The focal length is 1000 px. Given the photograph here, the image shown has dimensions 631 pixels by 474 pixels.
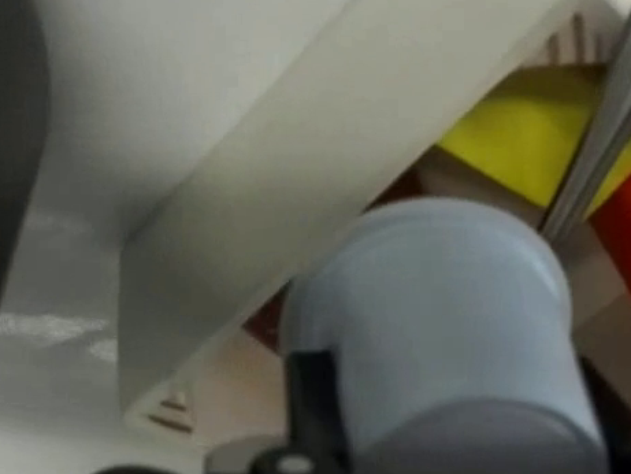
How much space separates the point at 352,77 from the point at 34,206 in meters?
0.09

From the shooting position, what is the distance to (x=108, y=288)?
0.901ft

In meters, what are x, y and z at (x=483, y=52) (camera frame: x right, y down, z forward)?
(0.031, -0.034, 0.191)

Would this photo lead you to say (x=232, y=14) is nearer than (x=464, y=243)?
No

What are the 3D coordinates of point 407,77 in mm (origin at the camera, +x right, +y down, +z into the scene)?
(18, -32, 206)

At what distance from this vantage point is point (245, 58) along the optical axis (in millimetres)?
240

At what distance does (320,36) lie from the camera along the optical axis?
23.8 centimetres

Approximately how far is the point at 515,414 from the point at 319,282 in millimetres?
48

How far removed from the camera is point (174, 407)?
0.753 ft

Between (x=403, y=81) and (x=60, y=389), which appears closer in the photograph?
(x=403, y=81)

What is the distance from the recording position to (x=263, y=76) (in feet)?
0.80

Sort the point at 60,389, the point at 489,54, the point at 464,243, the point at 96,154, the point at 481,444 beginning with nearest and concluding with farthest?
the point at 481,444
the point at 464,243
the point at 489,54
the point at 96,154
the point at 60,389

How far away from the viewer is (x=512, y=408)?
0.14 metres

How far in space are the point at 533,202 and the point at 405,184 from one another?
0.097 ft

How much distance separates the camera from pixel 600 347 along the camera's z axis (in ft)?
0.95

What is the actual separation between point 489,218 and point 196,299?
77 mm

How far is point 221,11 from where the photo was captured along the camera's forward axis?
0.761ft

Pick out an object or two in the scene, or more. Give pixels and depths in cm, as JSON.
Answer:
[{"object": "coffee pod", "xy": [451, 347], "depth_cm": 14.7}, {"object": "brown box", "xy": [326, 140], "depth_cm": 21.6}]
